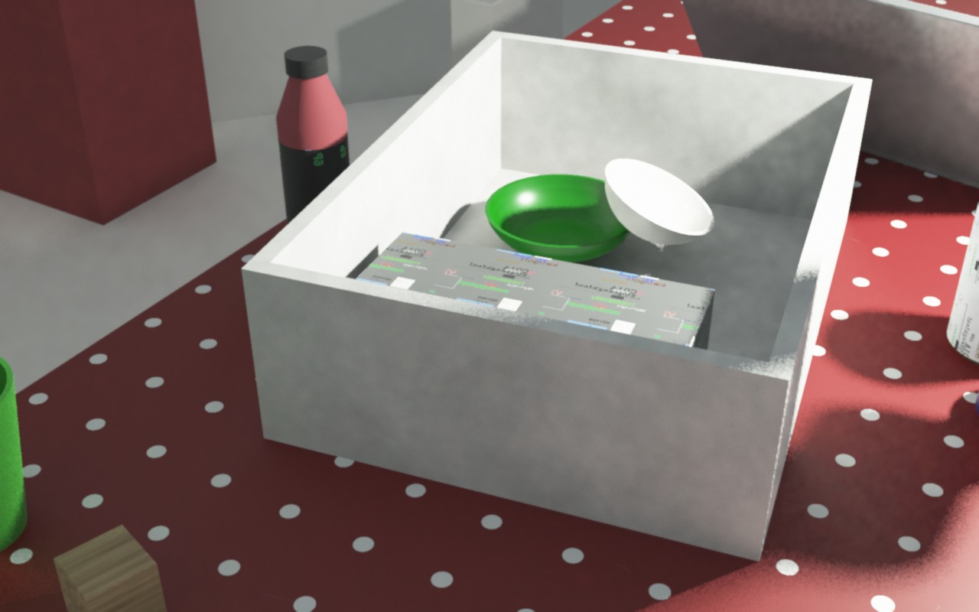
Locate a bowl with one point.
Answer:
[556,217]

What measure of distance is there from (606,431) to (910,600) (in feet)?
0.582

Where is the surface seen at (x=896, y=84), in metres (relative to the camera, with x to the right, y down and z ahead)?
(0.321, -0.175, 0.952)

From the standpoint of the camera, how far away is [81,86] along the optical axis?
2569 millimetres

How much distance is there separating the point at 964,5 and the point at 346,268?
0.947m

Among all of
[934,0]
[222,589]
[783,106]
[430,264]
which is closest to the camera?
[222,589]

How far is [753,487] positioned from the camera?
2.032ft

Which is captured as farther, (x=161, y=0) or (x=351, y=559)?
(x=161, y=0)

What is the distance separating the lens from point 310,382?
693 millimetres

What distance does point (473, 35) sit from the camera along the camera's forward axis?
7.435ft

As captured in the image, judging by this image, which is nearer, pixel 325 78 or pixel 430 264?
pixel 430 264

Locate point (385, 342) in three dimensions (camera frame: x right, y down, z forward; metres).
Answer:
(-0.057, 0.020, 0.657)

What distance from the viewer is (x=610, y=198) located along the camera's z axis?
85.6 cm

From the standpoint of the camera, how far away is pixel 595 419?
0.633 meters

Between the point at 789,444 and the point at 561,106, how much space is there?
0.376 m

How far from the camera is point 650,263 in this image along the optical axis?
89.9 centimetres

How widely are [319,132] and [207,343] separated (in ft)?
0.551

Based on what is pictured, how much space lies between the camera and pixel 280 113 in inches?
33.79
